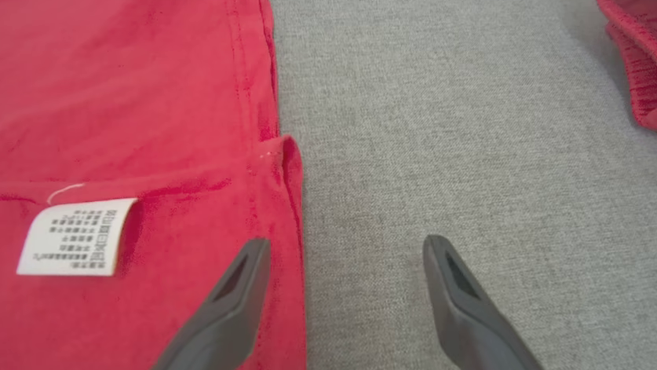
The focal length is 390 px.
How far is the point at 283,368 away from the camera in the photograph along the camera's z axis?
114 mm

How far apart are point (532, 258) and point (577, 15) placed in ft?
0.533

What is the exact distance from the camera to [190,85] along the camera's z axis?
186mm

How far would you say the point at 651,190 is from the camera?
149mm

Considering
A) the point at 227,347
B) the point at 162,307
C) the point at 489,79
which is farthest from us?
the point at 489,79

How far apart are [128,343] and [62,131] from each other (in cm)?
9.8

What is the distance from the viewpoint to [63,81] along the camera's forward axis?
0.624 ft

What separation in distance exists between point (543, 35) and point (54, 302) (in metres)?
0.248

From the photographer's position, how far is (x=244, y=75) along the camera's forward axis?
0.607 feet

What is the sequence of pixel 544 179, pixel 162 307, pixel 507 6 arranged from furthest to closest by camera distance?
pixel 507 6, pixel 544 179, pixel 162 307

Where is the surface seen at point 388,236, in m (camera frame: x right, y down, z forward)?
(0.022, 0.019, 0.141)

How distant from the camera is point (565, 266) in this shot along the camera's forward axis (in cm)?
13.2

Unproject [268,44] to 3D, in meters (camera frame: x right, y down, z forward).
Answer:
(-0.028, -0.066, 0.196)

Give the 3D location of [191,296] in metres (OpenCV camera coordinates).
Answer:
(-0.046, 0.038, 0.130)

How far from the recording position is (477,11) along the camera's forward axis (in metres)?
0.220

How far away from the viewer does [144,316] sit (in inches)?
5.02

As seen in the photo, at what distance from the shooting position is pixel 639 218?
5.59 inches

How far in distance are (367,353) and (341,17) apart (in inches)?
6.86

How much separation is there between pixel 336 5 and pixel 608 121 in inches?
5.94

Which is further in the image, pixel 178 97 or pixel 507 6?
pixel 507 6

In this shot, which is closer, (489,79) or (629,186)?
(629,186)

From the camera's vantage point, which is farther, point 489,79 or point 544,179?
point 489,79

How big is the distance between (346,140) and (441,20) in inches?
3.90
